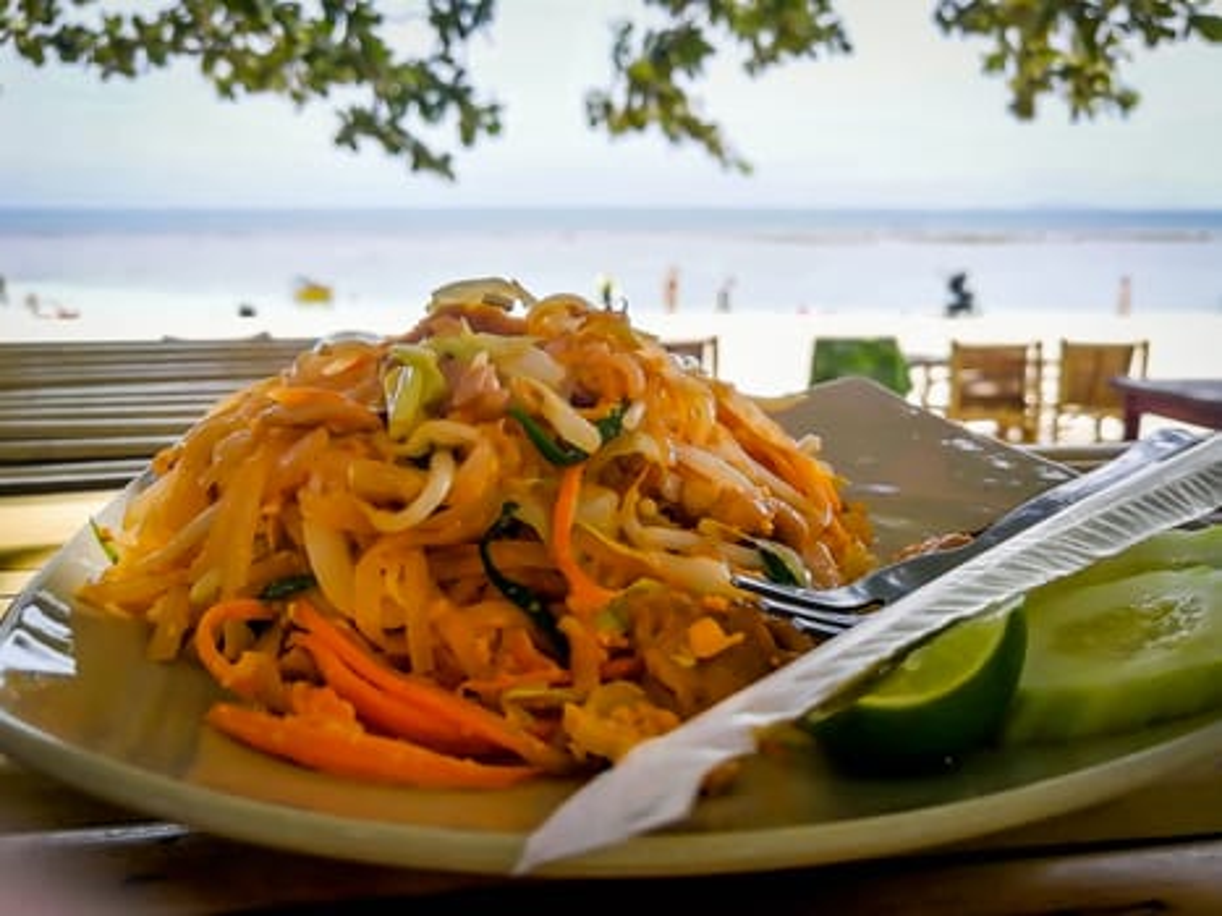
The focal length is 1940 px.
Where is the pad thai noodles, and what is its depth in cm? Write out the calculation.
Position in the image: (474, 548)
Edges: (82, 587), (859, 509)
Size in the image = √((859 − 82)² + (587 − 509)²) = 781 px
Real size ≈ 16.2 cm
Distance from the camera = focal length × real size / size in the image = 1940 × 16.2 / 781 = 40.2 cm
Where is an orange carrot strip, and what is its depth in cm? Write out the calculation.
Position in the image: (357, 752)
Edges: (208, 721), (535, 775)
Size in the image = √((535 − 208)² + (775 − 721)²) = 331 px
Real size ≈ 5.6 cm
Distance from the camera = focal length × real size / size in the image = 1940 × 5.6 / 331 = 32.8 cm
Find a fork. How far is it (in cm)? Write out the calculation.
Position in the image: (943, 561)
Edges: (775, 613), (1199, 440)
Size in the image = √((1199 − 775)² + (613 − 440)²) = 458 px
Real size ≈ 8.9 cm
Distance from the camera = focal length × real size / size in the image = 1940 × 8.9 / 458 = 37.7 cm
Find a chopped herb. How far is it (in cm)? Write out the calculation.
Position in the image: (516, 587)
Edges: (490, 527), (561, 655)
Size in the image = √((561 − 490)² + (655 − 527)²) = 146 px
Real size ≈ 2.9 cm
Distance from the camera = focal length × real size / size in the image = 1940 × 2.9 / 146 = 38.5 cm
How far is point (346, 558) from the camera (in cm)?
39.8
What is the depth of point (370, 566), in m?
0.393
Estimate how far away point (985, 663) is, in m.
0.314
